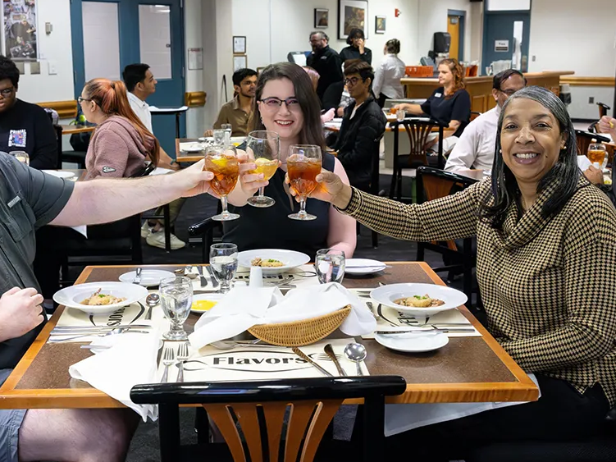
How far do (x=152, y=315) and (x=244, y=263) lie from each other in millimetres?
455

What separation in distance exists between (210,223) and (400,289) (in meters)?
1.18

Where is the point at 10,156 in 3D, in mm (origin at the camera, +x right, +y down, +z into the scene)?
(-837, -210, 2278)

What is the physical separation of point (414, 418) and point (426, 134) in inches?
209

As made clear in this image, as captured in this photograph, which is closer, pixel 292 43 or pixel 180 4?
pixel 180 4

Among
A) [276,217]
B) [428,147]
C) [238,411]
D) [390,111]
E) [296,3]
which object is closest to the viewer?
[238,411]

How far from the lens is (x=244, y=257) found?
2.49 meters

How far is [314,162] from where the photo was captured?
2.35m

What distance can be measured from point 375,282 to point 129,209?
2.51ft

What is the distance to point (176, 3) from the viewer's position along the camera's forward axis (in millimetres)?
10138

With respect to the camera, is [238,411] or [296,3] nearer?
[238,411]

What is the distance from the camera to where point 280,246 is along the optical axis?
2.93 m

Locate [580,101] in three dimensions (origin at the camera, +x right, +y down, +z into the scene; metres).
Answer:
(5.61, -2.67, 17.62)

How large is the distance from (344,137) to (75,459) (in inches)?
164

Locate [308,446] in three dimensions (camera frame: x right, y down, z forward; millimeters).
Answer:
(0, 391, 1495)

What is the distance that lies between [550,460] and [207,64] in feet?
30.5

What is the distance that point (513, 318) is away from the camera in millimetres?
2143

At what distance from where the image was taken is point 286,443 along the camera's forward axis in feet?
4.86

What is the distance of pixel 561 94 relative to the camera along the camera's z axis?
1537cm

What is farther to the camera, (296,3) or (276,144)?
(296,3)

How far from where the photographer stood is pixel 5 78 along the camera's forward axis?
4419 millimetres

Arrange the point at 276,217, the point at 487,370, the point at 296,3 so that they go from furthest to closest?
the point at 296,3 > the point at 276,217 > the point at 487,370

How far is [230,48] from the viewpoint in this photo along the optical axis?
1077cm
